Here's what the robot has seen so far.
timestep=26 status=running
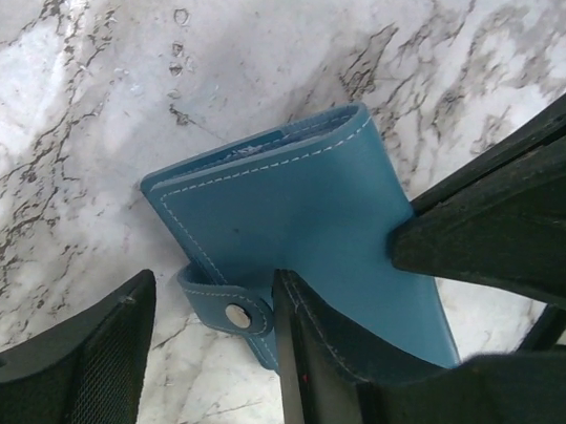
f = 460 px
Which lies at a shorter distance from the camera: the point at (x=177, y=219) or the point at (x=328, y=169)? the point at (x=328, y=169)
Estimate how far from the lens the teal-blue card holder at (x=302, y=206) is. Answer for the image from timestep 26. 13.2 centimeters
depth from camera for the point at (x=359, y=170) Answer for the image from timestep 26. 12.3 centimeters
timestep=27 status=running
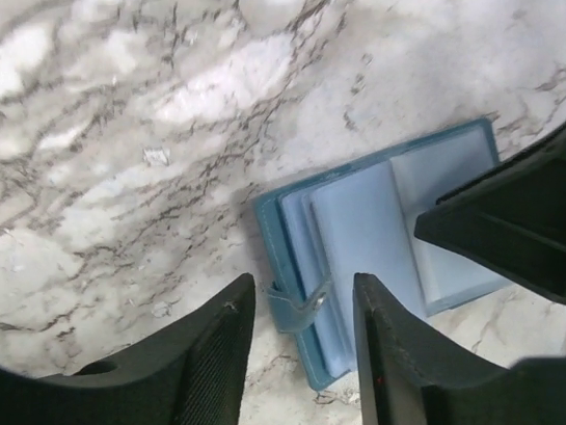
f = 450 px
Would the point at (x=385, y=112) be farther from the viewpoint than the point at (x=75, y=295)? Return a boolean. true
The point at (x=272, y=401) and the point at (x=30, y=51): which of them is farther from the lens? the point at (x=272, y=401)
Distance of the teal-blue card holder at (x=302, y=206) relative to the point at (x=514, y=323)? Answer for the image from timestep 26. 22.0 centimeters
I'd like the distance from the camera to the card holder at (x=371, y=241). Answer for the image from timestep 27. 22.8 centimeters
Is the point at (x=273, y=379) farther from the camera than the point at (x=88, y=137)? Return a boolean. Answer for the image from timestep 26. true
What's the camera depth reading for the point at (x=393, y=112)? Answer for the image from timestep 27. 24.9 centimeters
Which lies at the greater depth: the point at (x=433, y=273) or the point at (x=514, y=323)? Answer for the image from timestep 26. the point at (x=514, y=323)
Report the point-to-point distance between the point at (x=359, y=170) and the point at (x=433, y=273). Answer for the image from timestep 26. 3.8 centimeters
